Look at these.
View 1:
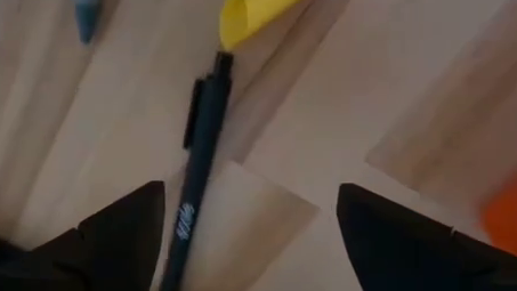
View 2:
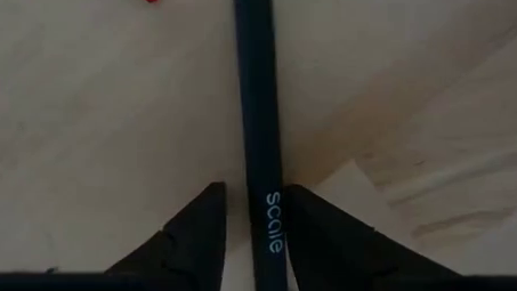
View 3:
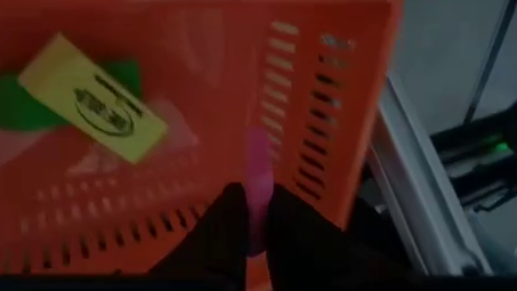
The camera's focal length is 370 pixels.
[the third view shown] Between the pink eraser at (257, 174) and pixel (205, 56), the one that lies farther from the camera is pixel (205, 56).
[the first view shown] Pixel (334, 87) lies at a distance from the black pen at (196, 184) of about 0.067 m.
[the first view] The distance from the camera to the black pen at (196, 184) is 0.153 m.
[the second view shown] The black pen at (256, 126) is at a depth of 0.090 m.
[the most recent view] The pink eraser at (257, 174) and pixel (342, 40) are 0.060 m apart.
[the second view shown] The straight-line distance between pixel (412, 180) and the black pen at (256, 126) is 0.048 m.
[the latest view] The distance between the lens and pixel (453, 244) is 0.145 m.
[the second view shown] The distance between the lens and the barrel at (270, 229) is 0.097 m.
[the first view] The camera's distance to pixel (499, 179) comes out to 0.161 m.
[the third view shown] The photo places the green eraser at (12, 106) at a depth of 0.117 m.
